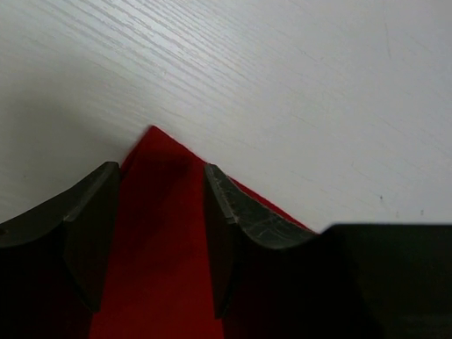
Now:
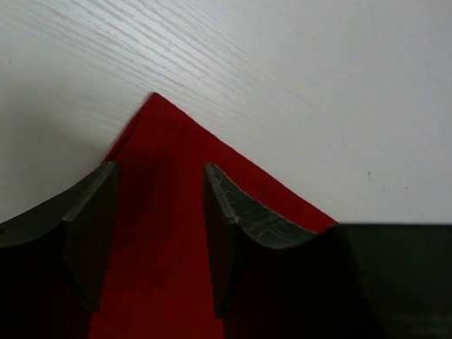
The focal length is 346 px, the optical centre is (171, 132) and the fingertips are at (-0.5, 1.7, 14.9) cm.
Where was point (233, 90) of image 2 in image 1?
[233, 118]
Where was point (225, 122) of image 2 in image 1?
[224, 151]
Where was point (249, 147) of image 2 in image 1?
[251, 176]
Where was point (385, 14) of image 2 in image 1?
[402, 28]
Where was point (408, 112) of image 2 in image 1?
[426, 133]
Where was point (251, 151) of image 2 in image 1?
[253, 180]
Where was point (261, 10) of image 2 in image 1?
[263, 31]
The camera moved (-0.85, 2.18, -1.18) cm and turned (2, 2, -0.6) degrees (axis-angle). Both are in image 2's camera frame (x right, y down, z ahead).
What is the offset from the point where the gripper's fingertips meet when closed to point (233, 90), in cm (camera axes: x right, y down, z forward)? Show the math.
Same point in image 1: (233, 118)
Lens distortion: small
Without the rotation = (233, 118) rotated by (-2, -2, 0.6) degrees = (221, 131)
Shift in y = 131 - 90 = 41 px
Pixels from centre = 131 - 132 = -1 px
Depth = (focal length × move down - pixels from centre × move ahead) / shift = (346 × 2.18 - (-1) × (-1.18)) / 41 = (754.28 - 1.18) / 41 = 753.1 / 41 = 18.4 cm
Right of the camera = (x - centre x) × depth / focal length = (233 - 171) × 18.4 / 346 = 3.3 cm
Down from the camera = (y - centre y) × depth / focal length = (90 - 132) × 18.4 / 346 = -2.2 cm
From the fingertips = (right, down, depth) - fingertips = (3.3, -2.2, 18.4) - (-0.5, 1.7, 14.9) = (3.8, -3.9, 3.5) cm
Between the fingers? no
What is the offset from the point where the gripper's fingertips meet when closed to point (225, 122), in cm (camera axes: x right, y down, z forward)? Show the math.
Same point in image 1: (224, 151)
Lens distortion: small
Without the rotation = (224, 151) rotated by (-2, -2, 0.6) degrees = (212, 164)
Shift in y = 164 - 122 = 42 px
Pixels from centre = 164 - 132 = 32 px
Depth = (focal length × move down - pixels from centre × move ahead) / shift = (346 × 2.18 - 32 × (-1.18)) / 42 = (754.28 - (-37.76)) / 42 = 792.04 / 42 = 18.9 cm
Right of the camera = (x - centre x) × depth / focal length = (225 - 171) × 18.9 / 346 = 2.9 cm
Down from the camera = (y - centre y) × depth / focal length = (122 - 132) × 18.9 / 346 = -0.5 cm
From the fingertips = (right, down, depth) - fingertips = (2.9, -0.5, 18.9) - (-0.5, 1.7, 14.9) = (3.4, -2.2, 4.0) cm
Between the fingers? no
